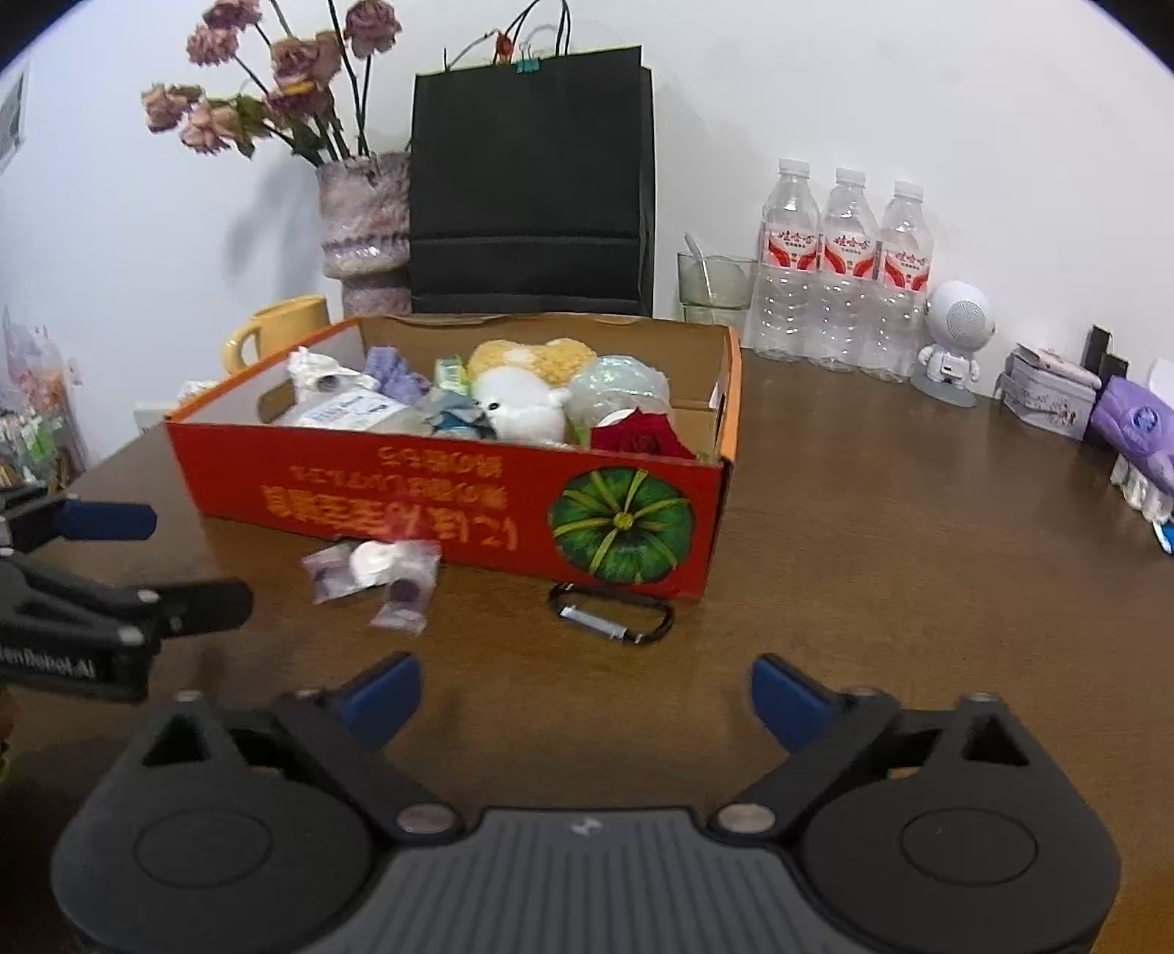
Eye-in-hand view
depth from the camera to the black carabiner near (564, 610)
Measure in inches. I'd estimate 9.2 inches.
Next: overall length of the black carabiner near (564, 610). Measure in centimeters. Best guess, 5.5 centimeters.
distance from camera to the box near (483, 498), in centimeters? Depth: 23.1 centimeters.
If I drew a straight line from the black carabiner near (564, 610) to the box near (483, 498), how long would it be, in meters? Roughly 0.059 meters.
